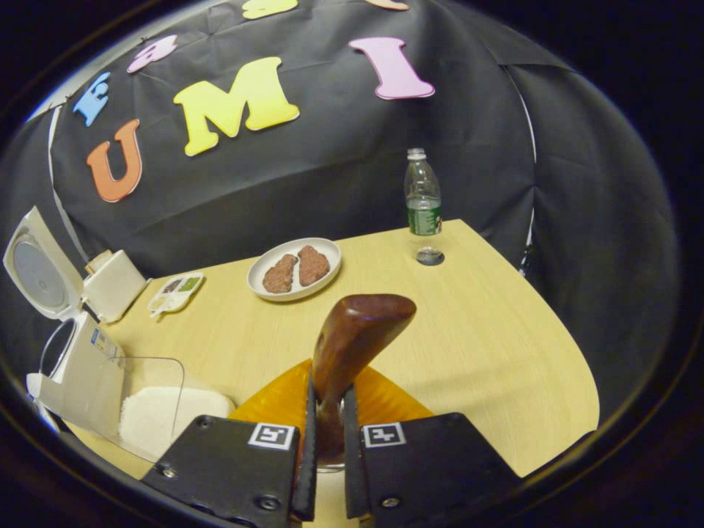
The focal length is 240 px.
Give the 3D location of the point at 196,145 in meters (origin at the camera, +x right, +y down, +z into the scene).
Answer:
(-0.429, -0.394, 0.483)

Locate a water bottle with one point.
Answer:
[423, 205]

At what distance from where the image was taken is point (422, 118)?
509 mm

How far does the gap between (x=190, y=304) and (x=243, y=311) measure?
17.4cm

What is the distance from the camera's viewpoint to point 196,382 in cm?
25.1

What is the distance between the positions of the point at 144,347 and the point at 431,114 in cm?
96.6

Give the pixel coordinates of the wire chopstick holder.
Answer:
[325,463]

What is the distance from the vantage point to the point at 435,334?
11.07 inches

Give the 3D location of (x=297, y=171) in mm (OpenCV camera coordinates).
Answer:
(-137, -274, 561)

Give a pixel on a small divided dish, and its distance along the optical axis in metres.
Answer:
(175, 290), 0.476 metres

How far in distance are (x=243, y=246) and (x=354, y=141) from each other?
0.463 meters

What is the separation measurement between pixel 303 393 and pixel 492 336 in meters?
0.260

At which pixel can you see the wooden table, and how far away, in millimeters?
(479, 345), 248 millimeters

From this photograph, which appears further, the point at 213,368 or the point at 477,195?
the point at 477,195

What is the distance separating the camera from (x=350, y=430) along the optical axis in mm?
68

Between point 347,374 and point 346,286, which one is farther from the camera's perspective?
point 346,286

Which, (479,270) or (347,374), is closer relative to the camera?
(347,374)

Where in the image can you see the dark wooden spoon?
[360, 328]

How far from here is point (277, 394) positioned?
0.309 ft

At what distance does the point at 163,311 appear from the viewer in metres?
0.412

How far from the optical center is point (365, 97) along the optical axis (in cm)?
47.1

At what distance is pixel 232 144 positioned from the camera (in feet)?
1.648

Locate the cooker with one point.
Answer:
(75, 363)
